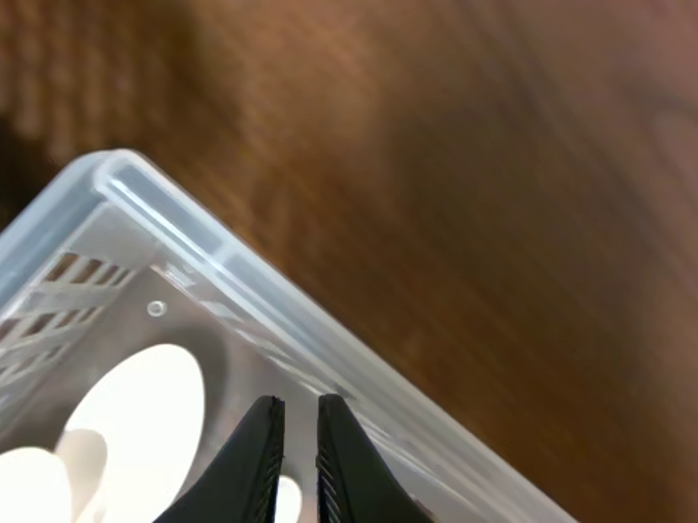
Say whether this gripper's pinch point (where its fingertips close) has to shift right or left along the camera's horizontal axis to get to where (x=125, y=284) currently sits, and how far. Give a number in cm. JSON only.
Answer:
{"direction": "left", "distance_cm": 5.9}

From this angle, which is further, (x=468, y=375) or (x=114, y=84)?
(x=468, y=375)

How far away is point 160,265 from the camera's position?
5.72 inches

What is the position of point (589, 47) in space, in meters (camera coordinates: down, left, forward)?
(-0.092, -0.102, 0.213)

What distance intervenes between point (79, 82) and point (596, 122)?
0.20m

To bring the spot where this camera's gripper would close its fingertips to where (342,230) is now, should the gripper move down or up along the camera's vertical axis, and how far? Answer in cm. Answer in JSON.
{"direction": "up", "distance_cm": 4.6}

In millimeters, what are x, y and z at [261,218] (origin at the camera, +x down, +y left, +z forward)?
(-15, 31, 161)

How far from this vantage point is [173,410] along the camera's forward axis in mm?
140

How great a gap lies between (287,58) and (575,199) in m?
0.13

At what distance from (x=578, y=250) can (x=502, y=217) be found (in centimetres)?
3.8

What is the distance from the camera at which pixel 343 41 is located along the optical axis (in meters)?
0.17

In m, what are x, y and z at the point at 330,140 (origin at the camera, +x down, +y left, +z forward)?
(-0.044, 0.007, 0.171)

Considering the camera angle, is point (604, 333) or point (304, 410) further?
point (604, 333)

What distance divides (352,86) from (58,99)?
0.10 m

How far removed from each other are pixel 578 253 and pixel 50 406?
0.20 m

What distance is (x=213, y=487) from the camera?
0.201 ft

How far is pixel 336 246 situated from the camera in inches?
6.69

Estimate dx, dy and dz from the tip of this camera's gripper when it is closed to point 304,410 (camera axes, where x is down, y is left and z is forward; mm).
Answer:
(17, 5, 67)

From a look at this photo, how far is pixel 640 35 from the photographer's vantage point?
223mm

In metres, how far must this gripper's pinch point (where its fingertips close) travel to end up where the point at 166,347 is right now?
0.07

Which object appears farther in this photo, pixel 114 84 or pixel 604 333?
pixel 604 333

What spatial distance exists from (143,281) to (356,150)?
0.289 feet

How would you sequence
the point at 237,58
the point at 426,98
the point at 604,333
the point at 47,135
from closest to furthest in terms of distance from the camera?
the point at 47,135 → the point at 237,58 → the point at 426,98 → the point at 604,333

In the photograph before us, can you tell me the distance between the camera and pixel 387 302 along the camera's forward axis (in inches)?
6.92

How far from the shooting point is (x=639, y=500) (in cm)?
21.1

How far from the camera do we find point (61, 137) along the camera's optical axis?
0.14 metres

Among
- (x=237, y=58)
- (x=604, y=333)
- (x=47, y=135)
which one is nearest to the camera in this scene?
(x=47, y=135)
